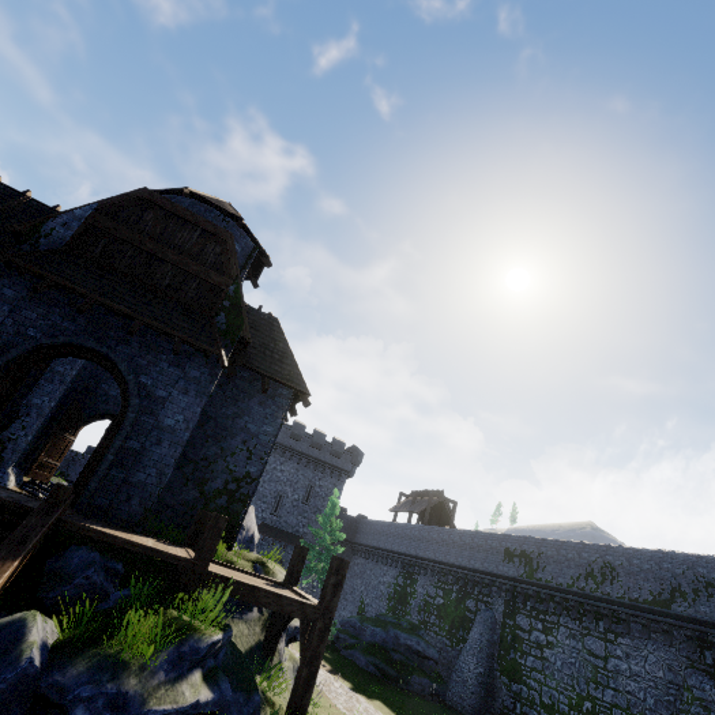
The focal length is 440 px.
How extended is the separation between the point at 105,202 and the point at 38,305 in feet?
12.1

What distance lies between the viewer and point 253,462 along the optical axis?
15.7m

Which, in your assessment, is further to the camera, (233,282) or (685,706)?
(685,706)

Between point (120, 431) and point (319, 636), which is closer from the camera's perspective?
point (319, 636)

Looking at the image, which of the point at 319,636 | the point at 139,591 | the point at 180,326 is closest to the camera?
the point at 139,591

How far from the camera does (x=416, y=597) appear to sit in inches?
1480

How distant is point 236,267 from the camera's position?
14.1 metres

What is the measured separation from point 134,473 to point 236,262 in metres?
6.89

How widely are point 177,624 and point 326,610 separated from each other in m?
3.40

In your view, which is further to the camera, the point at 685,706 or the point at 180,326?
the point at 685,706

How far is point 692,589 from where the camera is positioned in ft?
64.8

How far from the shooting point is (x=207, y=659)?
8.09 metres

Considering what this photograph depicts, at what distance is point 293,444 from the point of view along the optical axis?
48761mm

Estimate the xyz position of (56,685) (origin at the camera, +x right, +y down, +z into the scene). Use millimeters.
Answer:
(-3983, 4310, 6117)

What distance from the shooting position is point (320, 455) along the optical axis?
4970cm

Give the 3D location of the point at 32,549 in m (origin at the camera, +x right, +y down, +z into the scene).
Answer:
(-5.47, 3.19, 7.61)

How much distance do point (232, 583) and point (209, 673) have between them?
5.44ft

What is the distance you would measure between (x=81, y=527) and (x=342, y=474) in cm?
4341

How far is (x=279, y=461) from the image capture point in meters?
48.2

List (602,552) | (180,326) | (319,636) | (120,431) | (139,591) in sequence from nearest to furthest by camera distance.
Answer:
(139,591) → (319,636) → (120,431) → (180,326) → (602,552)

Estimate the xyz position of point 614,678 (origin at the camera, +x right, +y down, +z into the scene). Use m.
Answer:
(12.13, 15.04, 21.66)

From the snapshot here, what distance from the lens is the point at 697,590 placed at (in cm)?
1955

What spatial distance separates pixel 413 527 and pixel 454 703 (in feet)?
48.7
